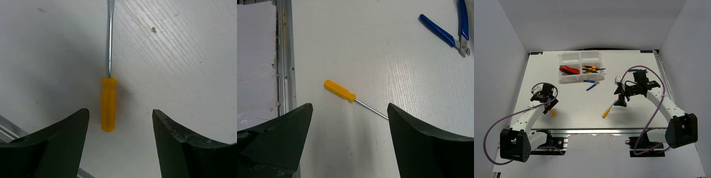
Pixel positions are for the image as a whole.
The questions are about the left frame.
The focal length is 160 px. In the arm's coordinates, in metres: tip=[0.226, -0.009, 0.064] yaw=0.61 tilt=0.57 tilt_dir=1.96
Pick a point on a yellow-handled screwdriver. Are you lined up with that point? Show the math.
Yellow-handled screwdriver: at (108, 102)
Going straight down, the gripper lands at: (116, 97)
Error right in the picture ≈ -0.009 m
Error up in the picture ≈ -0.005 m
Picture right, in the arm's axes = (cos(yaw), sin(yaw)) = (cos(0.61), sin(0.61)) = (0.820, 0.573)
Picture up, in the arm's axes = (-sin(yaw), cos(yaw)) = (-0.573, 0.820)
Move = error right · picture right + error up · picture up = -0.009 · (0.820, 0.573) + (-0.005) · (-0.573, 0.820) = (-0.005, -0.009) m
New position = tip + move = (0.226, -0.009) + (-0.005, -0.009) = (0.221, -0.018) m
Length of the move = √((-0.005)² + (-0.009)²) = 0.010 m
Lined up (within 0.02 m)? 0.010 < 0.02, so yes
